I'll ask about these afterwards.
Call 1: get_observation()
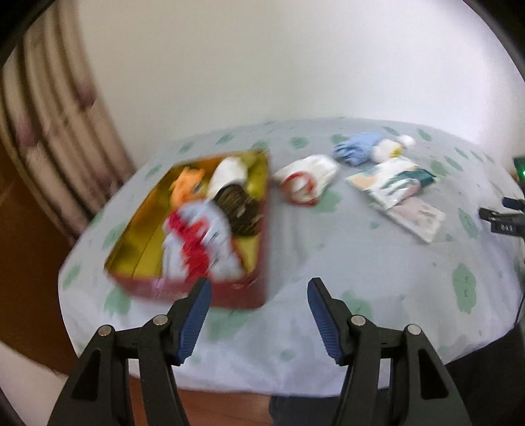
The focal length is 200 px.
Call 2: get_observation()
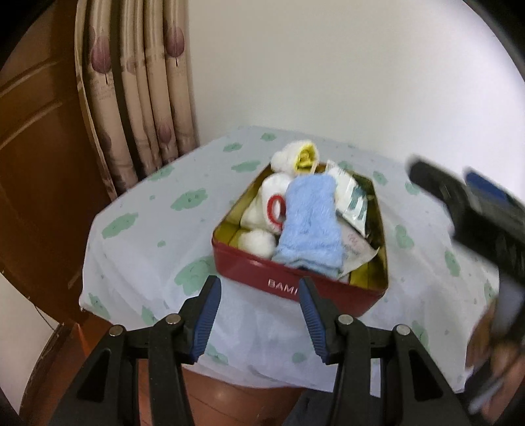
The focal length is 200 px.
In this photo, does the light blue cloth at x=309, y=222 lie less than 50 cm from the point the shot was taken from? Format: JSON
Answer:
{"answer": true}
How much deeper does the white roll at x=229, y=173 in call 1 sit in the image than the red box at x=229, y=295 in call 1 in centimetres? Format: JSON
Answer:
{"answer_cm": 13.8}
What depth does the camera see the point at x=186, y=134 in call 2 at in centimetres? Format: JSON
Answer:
{"answer_cm": 72.3}
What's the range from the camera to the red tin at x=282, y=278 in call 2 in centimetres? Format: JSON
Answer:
{"answer_cm": 17.6}
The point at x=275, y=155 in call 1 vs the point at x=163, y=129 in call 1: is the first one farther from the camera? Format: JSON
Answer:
{"answer": false}
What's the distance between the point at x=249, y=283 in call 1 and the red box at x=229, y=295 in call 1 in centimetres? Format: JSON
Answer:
{"answer_cm": 2.6}
